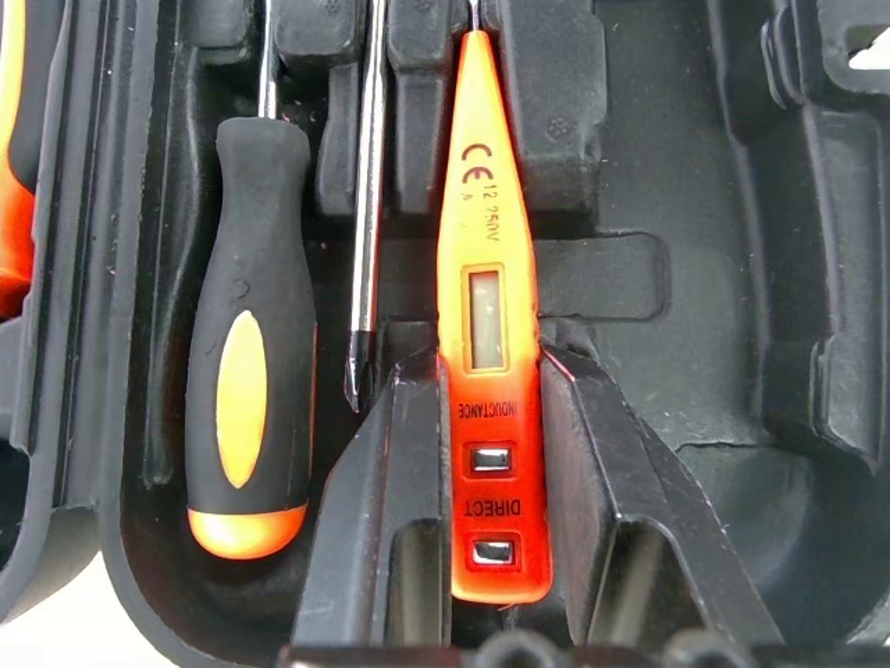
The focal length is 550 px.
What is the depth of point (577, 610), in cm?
6.8
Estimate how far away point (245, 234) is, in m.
0.100
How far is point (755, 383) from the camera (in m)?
0.109
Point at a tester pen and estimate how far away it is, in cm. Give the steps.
Position in the image: (487, 294)
Opposite edges: (438, 304), (535, 299)
Size in the image = √((535 - 438)² + (304 - 299)²) = 97 px
True size ≈ 1.7 cm
Distance = focal length × true size / size in the image = 550 × 1.7 / 97 = 9.6 cm
